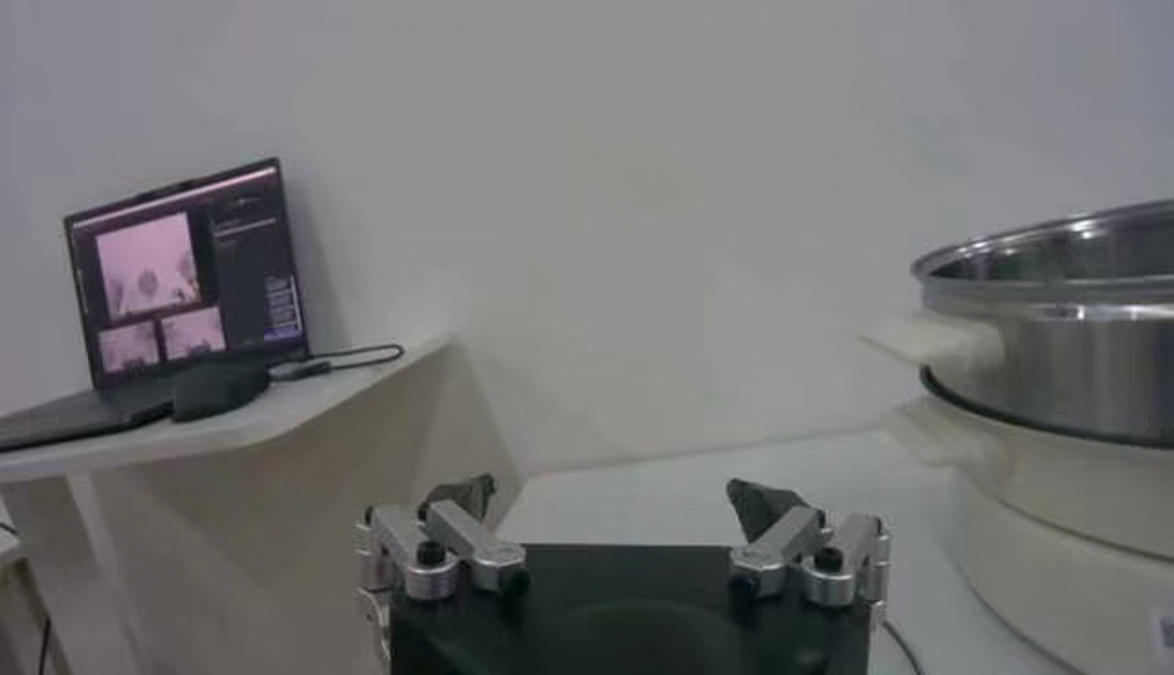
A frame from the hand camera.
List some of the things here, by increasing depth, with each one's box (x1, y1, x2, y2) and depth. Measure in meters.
- white electric steamer pot: [866, 202, 1174, 675], 0.295 m
- black computer mouse: [172, 363, 270, 422], 0.508 m
- black cable: [270, 343, 405, 382], 0.617 m
- black laptop: [0, 160, 308, 451], 0.798 m

